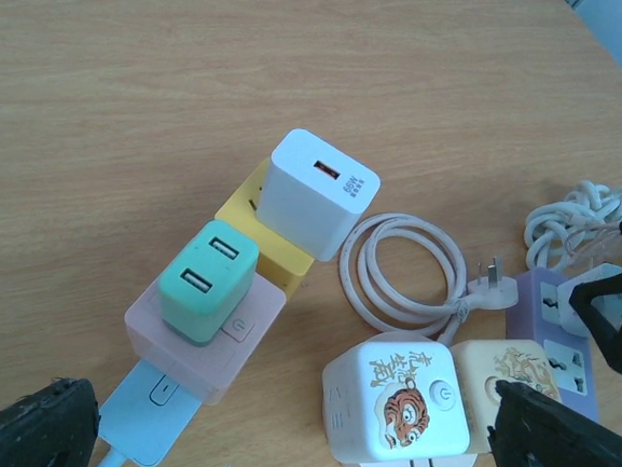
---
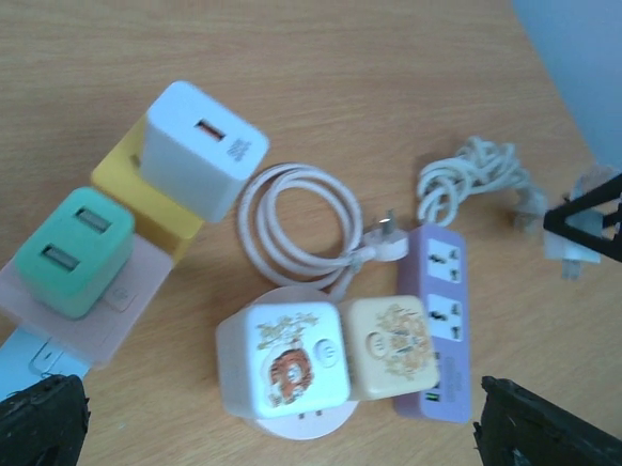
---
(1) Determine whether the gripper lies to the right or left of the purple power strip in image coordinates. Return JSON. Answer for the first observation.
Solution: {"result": "left"}
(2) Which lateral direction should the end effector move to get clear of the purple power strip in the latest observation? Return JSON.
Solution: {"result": "left"}
